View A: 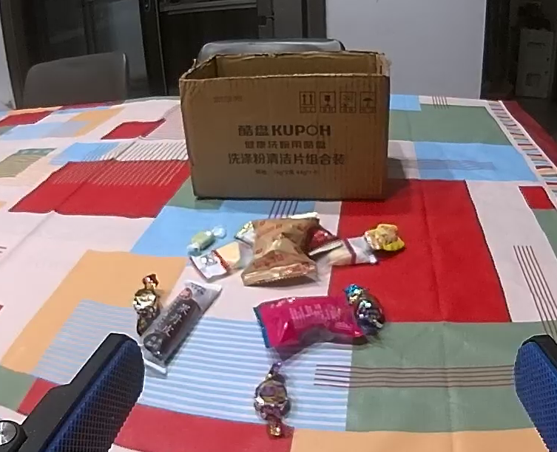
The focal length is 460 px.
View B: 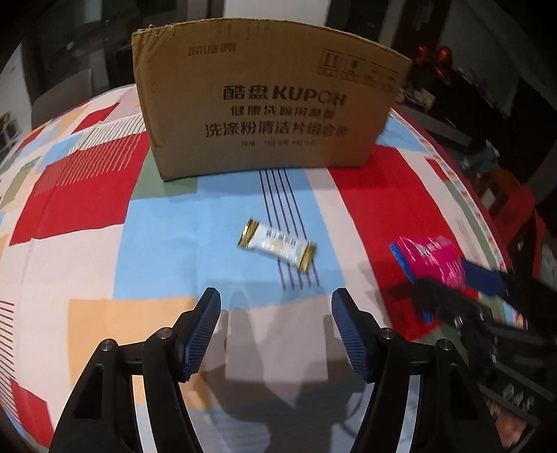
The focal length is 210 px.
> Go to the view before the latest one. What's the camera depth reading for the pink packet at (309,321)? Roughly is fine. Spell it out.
Thirteen inches.
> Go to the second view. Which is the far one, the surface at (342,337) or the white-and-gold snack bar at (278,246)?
The white-and-gold snack bar at (278,246).
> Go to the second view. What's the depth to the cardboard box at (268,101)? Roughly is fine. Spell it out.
Six inches.
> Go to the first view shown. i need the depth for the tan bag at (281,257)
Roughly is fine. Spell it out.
Sixteen inches.
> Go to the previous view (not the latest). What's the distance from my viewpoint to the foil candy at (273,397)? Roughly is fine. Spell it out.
Eleven inches.
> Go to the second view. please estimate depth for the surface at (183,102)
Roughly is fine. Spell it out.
Five inches.
